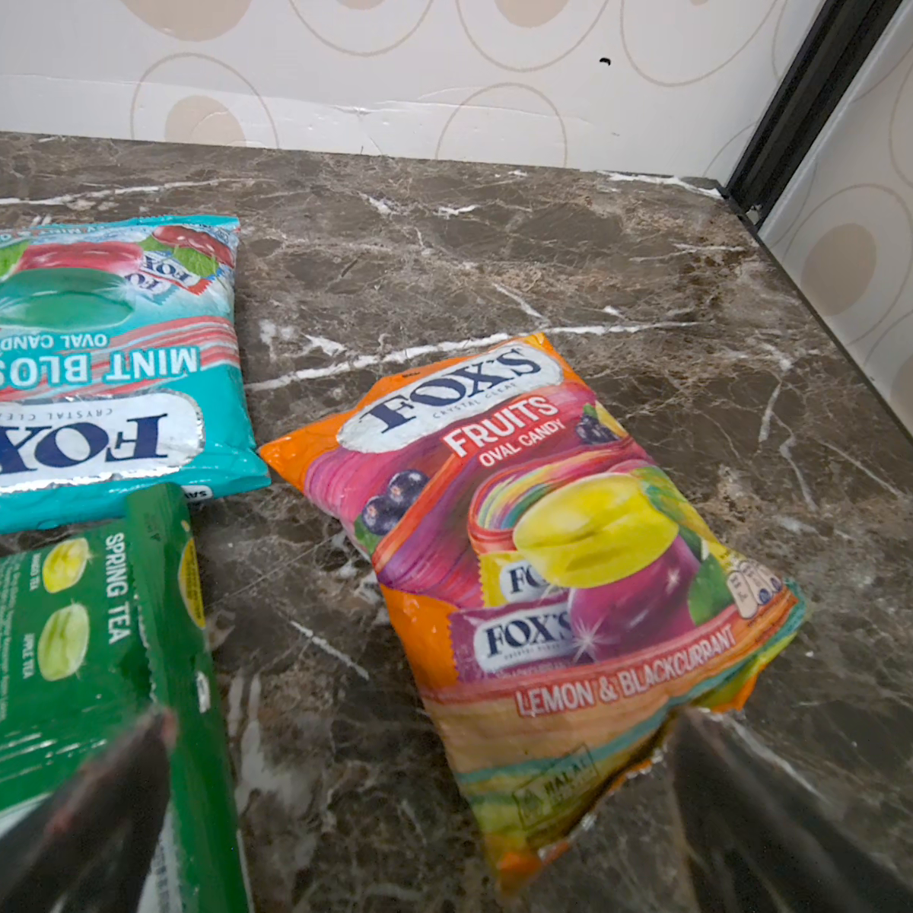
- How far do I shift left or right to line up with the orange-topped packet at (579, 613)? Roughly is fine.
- 4 centimeters right
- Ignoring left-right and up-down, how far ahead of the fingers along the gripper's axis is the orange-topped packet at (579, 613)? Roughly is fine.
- roughly 4 centimeters
